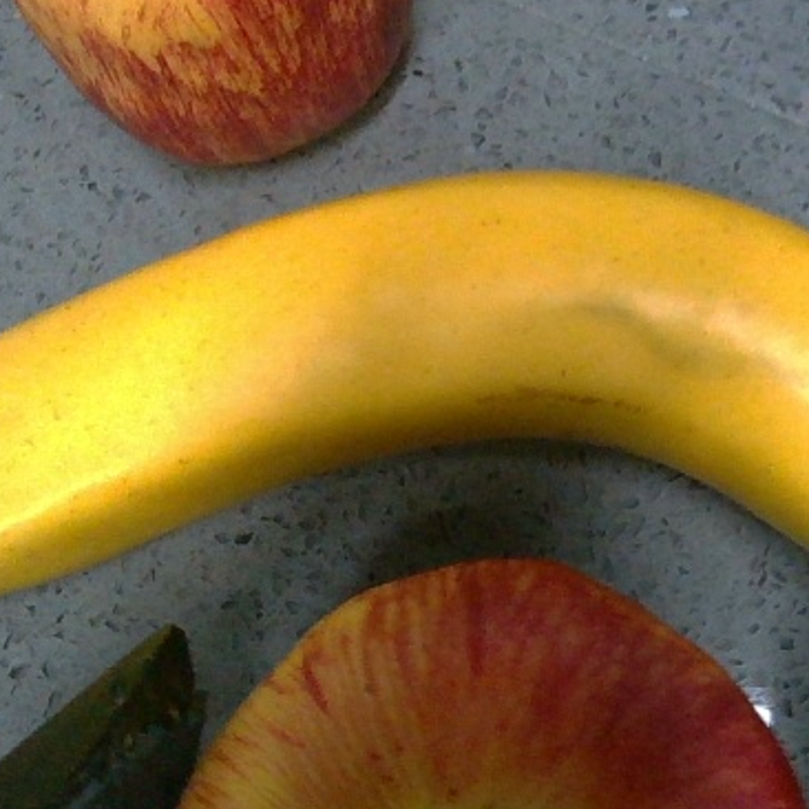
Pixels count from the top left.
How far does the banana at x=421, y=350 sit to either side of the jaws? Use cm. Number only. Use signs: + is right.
-1.4

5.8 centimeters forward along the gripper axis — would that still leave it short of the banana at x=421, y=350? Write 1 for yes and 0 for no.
0

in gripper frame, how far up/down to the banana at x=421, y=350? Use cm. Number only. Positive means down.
-2.1

